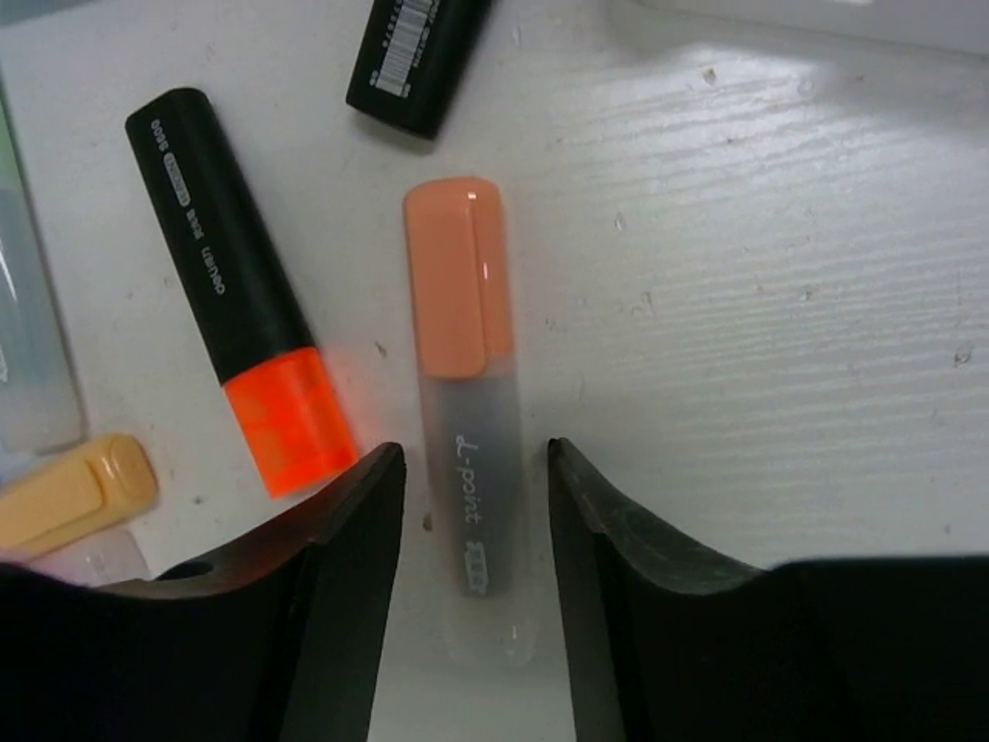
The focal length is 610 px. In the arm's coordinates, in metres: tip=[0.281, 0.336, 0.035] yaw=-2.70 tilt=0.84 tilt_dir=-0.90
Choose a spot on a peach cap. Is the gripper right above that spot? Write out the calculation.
Peach cap: pixel (458, 302)
Spot straight below the gripper: (481, 451)
Gap right in the picture ≈ -0.003 m
Gap up in the picture ≈ 0.037 m
Picture right, in the arm's axes = (cos(yaw), sin(yaw)) = (cos(-2.70), sin(-2.70)) = (-0.904, -0.427)
Picture up, in the arm's axes = (-sin(yaw), cos(yaw)) = (0.427, -0.904)
Move = gap right × picture right + gap up × picture up = -0.003 × (-0.904, -0.427) + 0.037 × (0.427, -0.904) = (0.019, -0.032) m
Goal = tip + move = (0.281, 0.336) + (0.019, -0.032) = (0.300, 0.304) m
Length of the move = √(0.019² + (-0.032)²) = 0.037 m
Lined up (within 0.02 m)? 0.037 ≥ 0.02, so no
